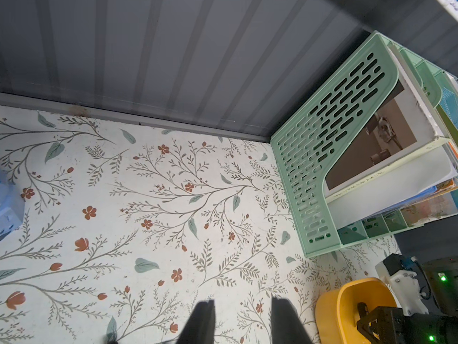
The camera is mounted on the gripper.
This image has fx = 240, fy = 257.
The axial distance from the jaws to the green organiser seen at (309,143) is 14 in.
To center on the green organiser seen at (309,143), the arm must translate right.
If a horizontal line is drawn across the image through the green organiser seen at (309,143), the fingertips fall below it.
